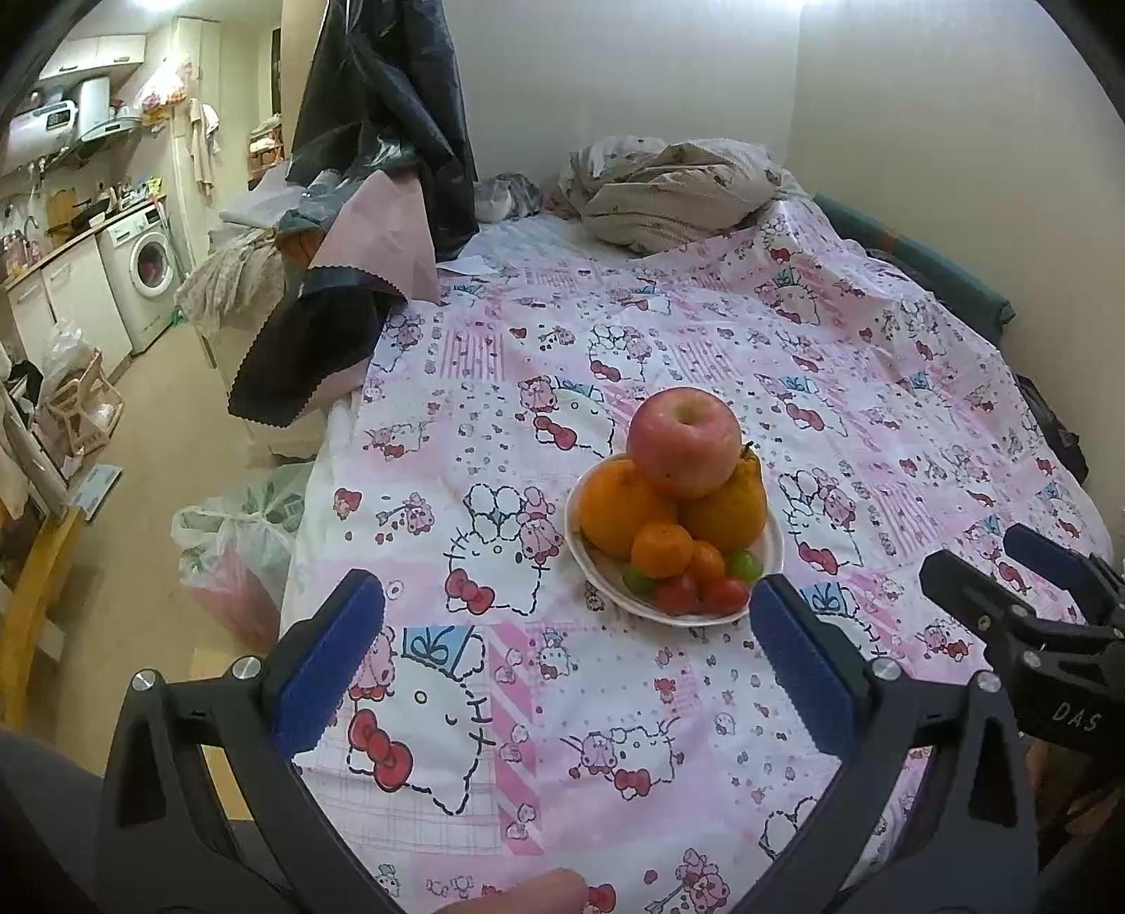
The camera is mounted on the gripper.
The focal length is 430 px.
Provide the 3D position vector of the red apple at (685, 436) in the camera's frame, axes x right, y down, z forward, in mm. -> (79, -9, 277)
